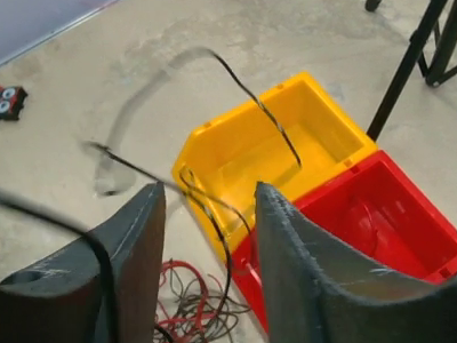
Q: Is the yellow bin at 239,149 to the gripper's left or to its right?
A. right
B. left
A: A
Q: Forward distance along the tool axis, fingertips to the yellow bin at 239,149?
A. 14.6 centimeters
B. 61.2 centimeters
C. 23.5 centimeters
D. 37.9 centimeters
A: C
